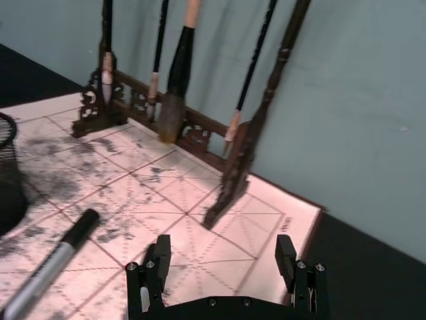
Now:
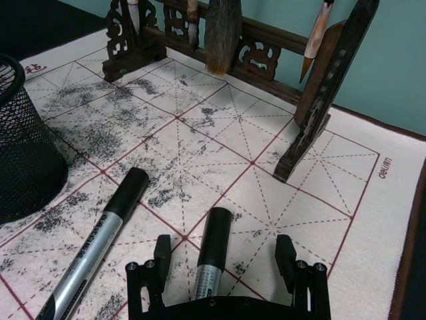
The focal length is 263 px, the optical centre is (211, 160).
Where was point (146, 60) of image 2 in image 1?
[110, 123]
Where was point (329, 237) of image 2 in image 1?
[238, 272]
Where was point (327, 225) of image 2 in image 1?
[237, 263]
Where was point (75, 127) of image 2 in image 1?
[40, 172]
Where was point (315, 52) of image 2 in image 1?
[232, 137]
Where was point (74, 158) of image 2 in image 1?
[35, 198]
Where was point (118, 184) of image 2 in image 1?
[72, 222]
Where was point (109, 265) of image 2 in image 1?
[55, 287]
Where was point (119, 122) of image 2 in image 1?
[80, 172]
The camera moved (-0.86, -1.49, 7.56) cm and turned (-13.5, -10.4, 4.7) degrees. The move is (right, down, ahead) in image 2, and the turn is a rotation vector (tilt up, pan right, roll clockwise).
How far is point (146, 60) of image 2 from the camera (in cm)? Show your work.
Same point in image 1: (110, 123)
Lens distortion: small
Without the rotation = (110, 123) rotated by (13.5, 10.4, -4.7) degrees = (152, 67)
Disparity in y = 67 - 60 = 7 px, too small to triangulate
Depth by eye ≈ 36.6 cm
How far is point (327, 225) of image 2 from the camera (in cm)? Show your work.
Same point in image 1: (237, 263)
Lens distortion: small
Without the rotation = (237, 263) rotated by (13.5, 10.4, -4.7) degrees = (289, 194)
Disparity in x = 289 - 327 = -38 px
Pixels from centre = 289 - 211 = 78 px
Depth = (focal length × move right - pixels from centre × move ahead) / disparity = (263 × (-0.86) - 78 × 7.56) / (-38) = (-226.18 - 589.68) / (-38) = -815.86 / (-38) = 21.5 cm
